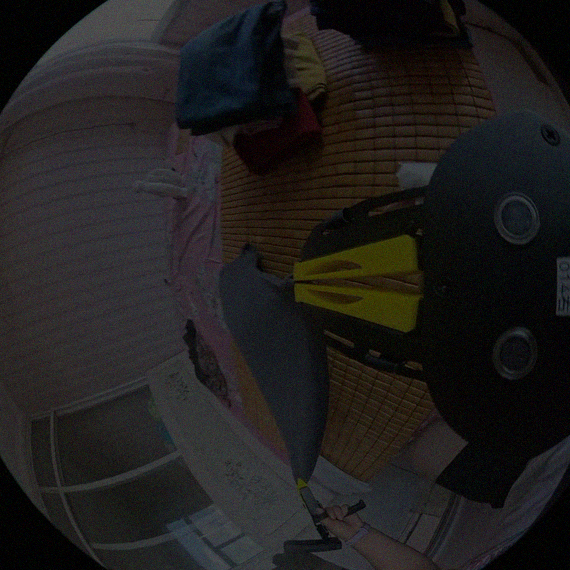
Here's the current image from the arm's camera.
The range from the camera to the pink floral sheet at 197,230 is 1.006 m.
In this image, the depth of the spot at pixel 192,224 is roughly 1.036 m.
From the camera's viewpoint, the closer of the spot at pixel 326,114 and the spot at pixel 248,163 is the spot at pixel 326,114.
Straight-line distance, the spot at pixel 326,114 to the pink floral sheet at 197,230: 0.903 m.
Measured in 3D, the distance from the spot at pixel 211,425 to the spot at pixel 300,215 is 1.716 m.
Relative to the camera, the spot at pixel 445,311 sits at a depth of 0.042 m.
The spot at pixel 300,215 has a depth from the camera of 0.479 m.
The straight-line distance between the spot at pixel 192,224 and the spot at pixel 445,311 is 1.220 m.
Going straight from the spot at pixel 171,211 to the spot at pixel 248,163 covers 1.212 m.
